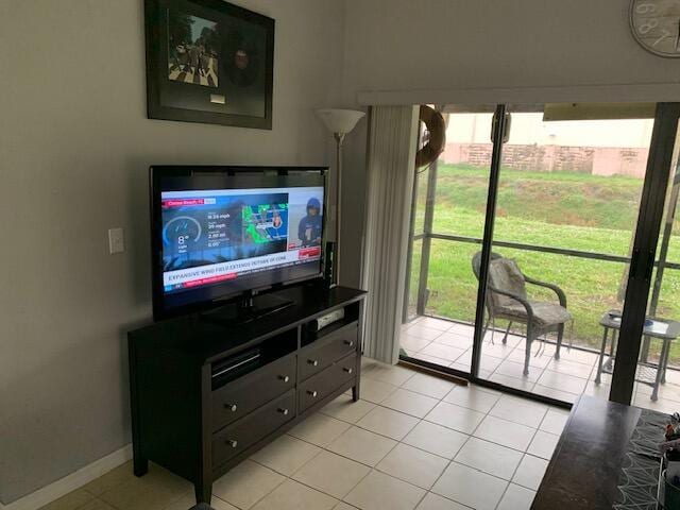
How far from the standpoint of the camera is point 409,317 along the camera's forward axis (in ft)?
12.8

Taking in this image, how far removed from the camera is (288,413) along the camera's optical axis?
2551mm

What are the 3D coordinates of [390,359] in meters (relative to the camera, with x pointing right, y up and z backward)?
(0.37, -0.77, -3.68)

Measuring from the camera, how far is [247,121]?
281cm

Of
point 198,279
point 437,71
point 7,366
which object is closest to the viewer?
point 7,366

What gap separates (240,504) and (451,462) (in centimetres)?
106

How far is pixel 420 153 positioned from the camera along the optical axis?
11.5ft

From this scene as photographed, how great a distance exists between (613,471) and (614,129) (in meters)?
1.98

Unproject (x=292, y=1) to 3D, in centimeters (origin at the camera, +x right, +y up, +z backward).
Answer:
(-29, 154, -305)

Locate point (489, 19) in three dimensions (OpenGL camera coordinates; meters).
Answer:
(0.88, 1.39, -2.96)

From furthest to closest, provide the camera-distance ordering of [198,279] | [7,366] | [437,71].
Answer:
1. [437,71]
2. [198,279]
3. [7,366]

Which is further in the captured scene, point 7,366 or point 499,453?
point 499,453

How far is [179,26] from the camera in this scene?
2.32m

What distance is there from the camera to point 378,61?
3.40 meters

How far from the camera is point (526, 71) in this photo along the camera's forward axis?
290cm

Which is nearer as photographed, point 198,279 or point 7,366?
point 7,366

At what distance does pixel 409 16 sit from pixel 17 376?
2.92 m

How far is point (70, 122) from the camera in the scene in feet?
6.54

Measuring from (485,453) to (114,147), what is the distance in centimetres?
236

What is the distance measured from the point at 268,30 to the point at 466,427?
2554mm

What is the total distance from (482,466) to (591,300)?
1328mm

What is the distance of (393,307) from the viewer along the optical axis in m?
3.60

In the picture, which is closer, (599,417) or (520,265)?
(599,417)
